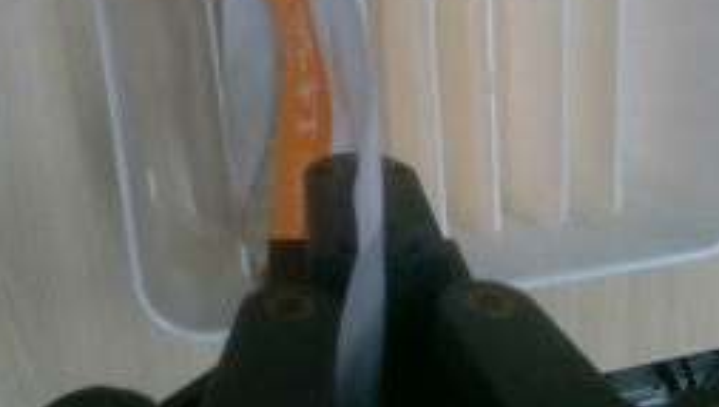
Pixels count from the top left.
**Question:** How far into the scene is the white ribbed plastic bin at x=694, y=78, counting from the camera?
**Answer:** around 26.1 centimeters

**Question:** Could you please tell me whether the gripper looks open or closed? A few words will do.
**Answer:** Closed, or nearly so

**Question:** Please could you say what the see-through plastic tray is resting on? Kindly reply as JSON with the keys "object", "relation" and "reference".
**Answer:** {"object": "see-through plastic tray", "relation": "on", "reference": "light wood-grain surface"}

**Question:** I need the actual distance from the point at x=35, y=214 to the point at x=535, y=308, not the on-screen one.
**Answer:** around 25.6 centimeters

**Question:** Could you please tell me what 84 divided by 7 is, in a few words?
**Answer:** It is 12

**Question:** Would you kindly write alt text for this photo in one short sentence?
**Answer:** A black gripper reaches over a translucent plastic tray with ridges and an orange printed strip in it.

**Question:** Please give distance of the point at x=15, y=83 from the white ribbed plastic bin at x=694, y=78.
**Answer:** around 28.4 centimeters

